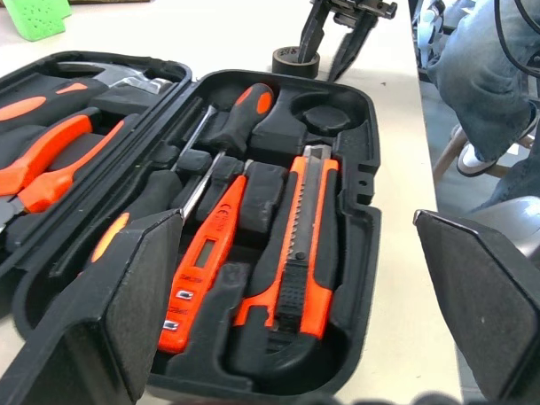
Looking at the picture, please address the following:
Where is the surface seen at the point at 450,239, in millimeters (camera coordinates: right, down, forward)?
(44, 9, 84)

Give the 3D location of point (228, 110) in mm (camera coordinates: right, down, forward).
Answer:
(-33, -72, 275)

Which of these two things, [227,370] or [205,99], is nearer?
[227,370]

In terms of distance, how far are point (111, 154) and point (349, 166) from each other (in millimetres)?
143

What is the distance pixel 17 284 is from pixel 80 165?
0.075 meters

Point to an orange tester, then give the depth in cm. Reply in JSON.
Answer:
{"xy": [207, 266], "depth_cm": 16.4}

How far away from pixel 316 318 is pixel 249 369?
0.034m

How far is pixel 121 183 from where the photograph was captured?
0.638 ft

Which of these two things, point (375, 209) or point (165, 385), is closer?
point (165, 385)

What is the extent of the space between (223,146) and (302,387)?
153mm

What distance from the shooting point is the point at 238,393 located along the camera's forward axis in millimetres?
118

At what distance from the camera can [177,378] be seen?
121 millimetres

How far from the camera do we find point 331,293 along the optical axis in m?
0.154

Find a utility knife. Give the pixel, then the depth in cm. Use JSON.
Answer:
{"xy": [299, 248], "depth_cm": 17.0}

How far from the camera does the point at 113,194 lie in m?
0.188

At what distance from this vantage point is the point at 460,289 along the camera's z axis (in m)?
0.079

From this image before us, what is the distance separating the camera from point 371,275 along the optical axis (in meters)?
0.155

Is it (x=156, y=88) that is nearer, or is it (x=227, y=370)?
(x=227, y=370)

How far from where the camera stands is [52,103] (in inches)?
9.73
